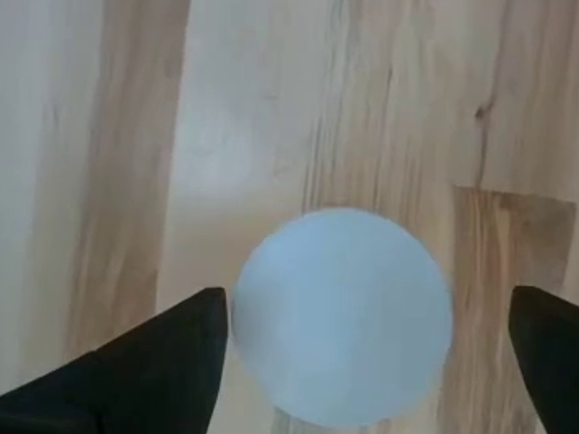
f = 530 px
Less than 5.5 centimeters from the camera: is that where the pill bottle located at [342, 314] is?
no

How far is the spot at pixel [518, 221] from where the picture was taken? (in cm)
about 16.4 centimeters

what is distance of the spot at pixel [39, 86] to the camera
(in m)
about 0.174 meters

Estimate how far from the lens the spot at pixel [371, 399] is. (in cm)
about 10.4 centimeters

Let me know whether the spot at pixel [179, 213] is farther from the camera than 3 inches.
yes

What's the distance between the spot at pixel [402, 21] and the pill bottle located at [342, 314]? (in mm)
about 103 millimeters

